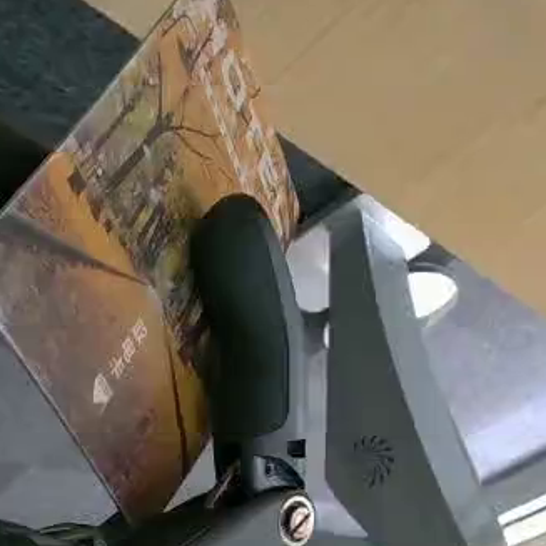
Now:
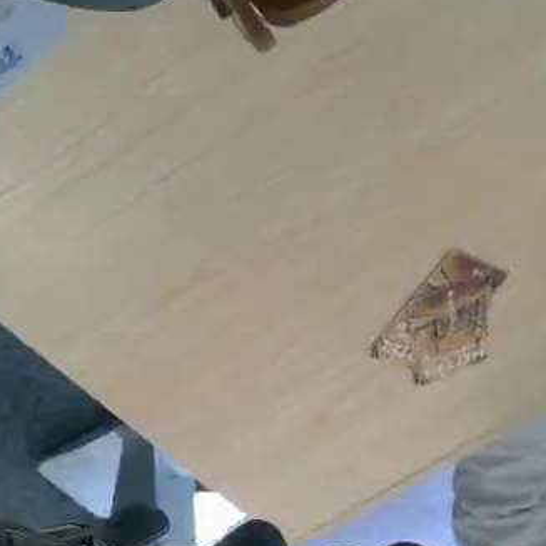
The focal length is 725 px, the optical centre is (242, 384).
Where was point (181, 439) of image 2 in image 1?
[518, 271]
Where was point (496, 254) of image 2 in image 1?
out of view
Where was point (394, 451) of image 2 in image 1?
out of view
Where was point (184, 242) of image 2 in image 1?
out of view
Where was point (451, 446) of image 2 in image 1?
out of view
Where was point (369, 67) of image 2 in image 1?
out of view
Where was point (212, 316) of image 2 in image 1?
out of view
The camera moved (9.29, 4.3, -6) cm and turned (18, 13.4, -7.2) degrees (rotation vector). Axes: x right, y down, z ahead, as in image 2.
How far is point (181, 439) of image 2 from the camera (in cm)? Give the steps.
Same point in image 1: (518, 271)
Lens distortion: small
Corrected for the turn = (518, 271) rotated by (-18, -13.4, 7.2) degrees = (334, 524)
Disparity in x = 334 - 181 = 153 px
Pixels from centre = 334 - 242 = 92 px
Depth = (focal length * move right - pixels from centre * move ahead) / disparity = (725 * 9.29 - 92 * (-6)) / 153 = (6735.25 - (-552)) / 153 = 7287.25 / 153 = 47.6 cm
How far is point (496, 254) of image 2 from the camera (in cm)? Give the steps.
Same point in image 1: out of view, so can't triangulate
Depth: about 43.3 cm
